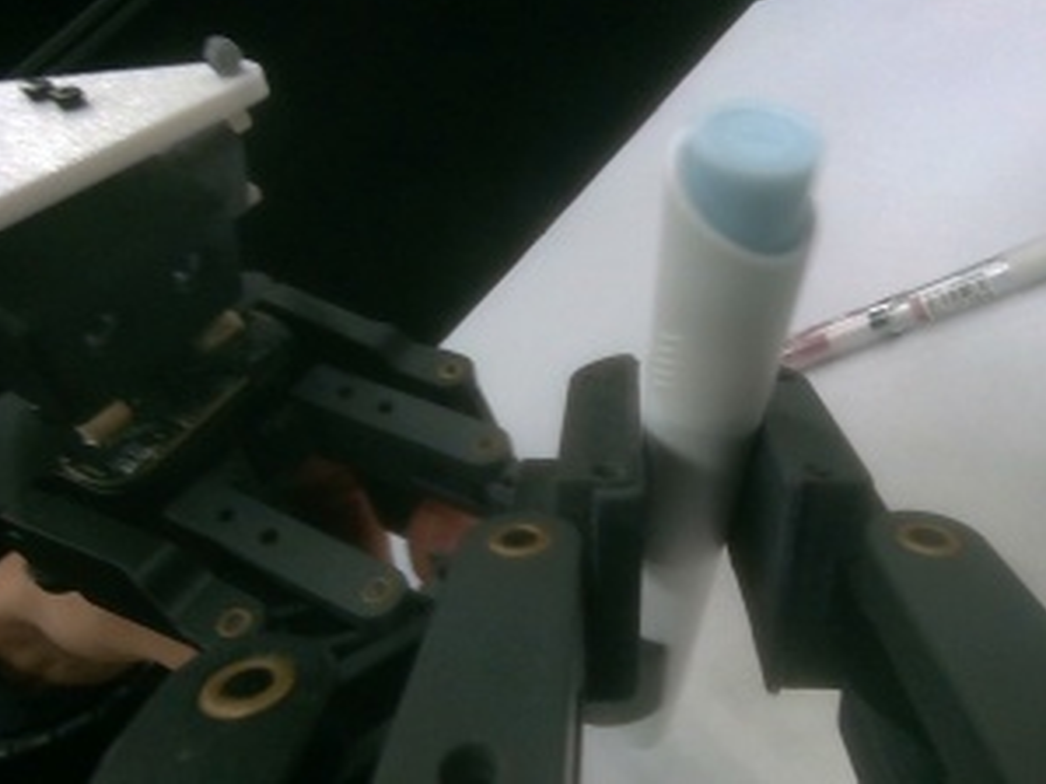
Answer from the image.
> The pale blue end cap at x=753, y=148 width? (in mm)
11 millimeters
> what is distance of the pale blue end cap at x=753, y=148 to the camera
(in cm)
6.3 centimeters
